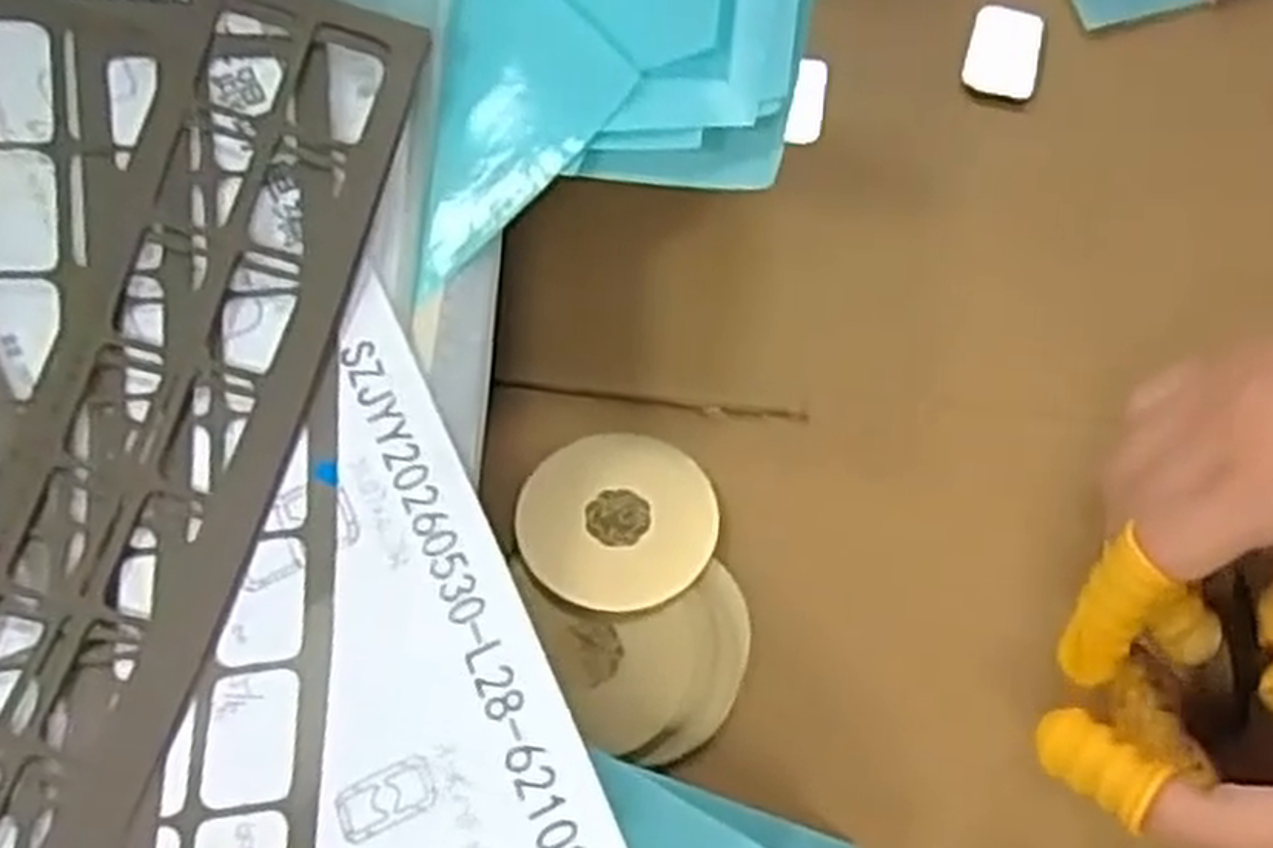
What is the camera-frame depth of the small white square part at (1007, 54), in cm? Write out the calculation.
Edges: (1011, 7), (995, 101)
Actual size parallel to the image plane ≈ 3.3 cm
Apparent size = sqrt((1011 - 995)^2 + (101 - 7)^2) = 95 px
Focal length ≈ 1230 px
Distance = focal length * actual size / apparent size = 1230 * 3.3 / 95 = 42.7 cm
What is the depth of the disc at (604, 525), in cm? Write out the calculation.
Edges: (513, 525), (721, 525)
Actual size parallel to the image plane ≈ 6.4 cm
Apparent size = 721 - 513 = 208 px
Distance = focal length * actual size / apparent size = 1230 * 6.4 / 208 = 37.8 cm
